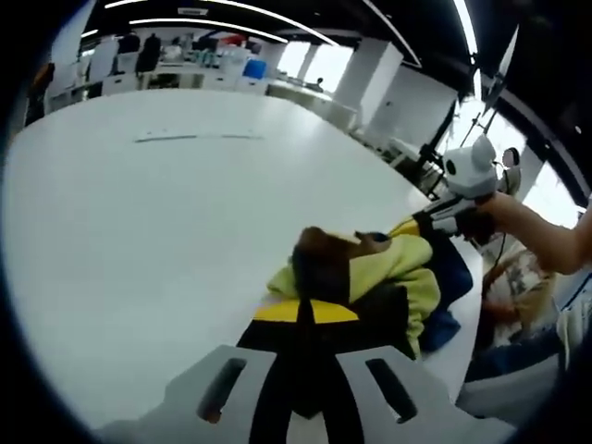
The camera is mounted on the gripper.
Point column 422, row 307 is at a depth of 13.1 cm.
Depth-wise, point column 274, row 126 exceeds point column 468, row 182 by 31.9 cm.
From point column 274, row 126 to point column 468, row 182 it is 47.9 cm.
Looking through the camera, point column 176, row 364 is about 8.3 cm away.
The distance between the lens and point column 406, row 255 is 14.6 cm.
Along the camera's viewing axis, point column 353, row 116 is 303.5 cm out.
